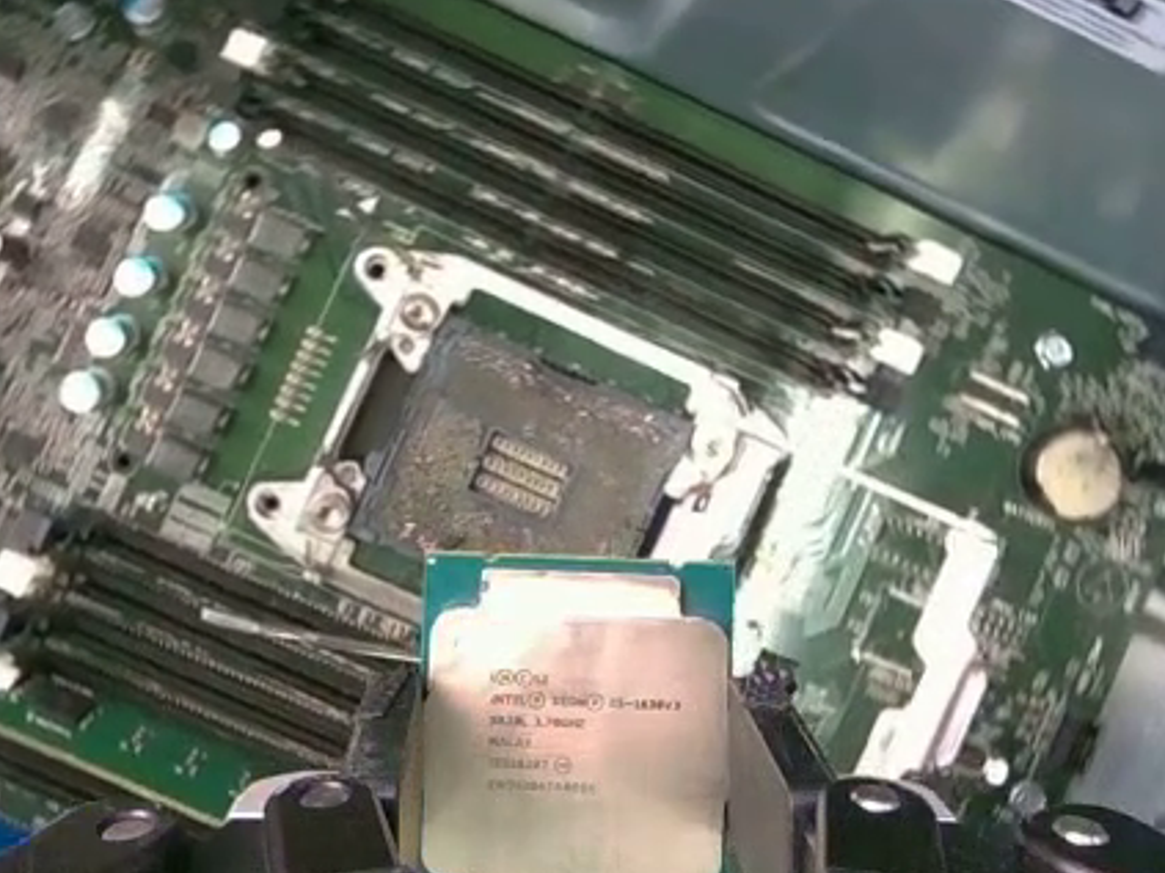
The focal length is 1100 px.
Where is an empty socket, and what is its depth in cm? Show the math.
Pixel: (499, 455)
Opposite edges: (390, 419), (649, 527)
Size in the image = √((649 - 390)² + (527 - 419)²) = 281 px
Real size ≈ 6.1 cm
Depth = focal length · real size / size in the image = 1100 · 6.1 / 281 = 23.9 cm
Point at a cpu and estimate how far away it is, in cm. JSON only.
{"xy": [571, 747], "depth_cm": 15.1}
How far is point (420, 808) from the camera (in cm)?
14.8
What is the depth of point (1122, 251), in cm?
22.2
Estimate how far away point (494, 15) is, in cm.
24.2
